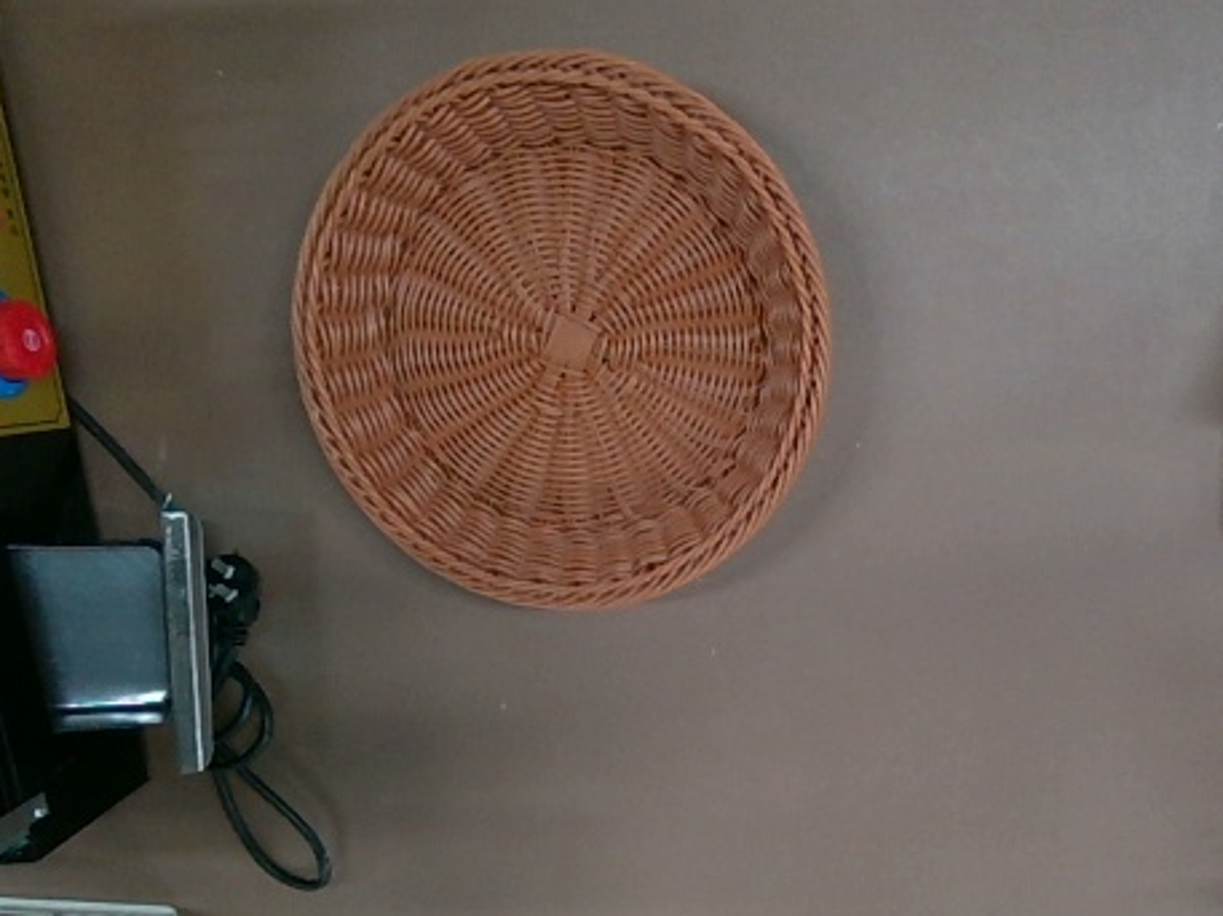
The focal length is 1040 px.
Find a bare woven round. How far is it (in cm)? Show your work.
Location: (566, 303)
Opposite edges: (560, 52), (560, 606)
Apparent size = 606 - 52 = 554 px
Real size: about 29.1 cm
Distance from the camera = focal length * real size / apparent size = 1040 * 29.1 / 554 = 54.6 cm
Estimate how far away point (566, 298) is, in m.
0.597
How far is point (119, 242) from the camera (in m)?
0.603
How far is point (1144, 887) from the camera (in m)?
0.707
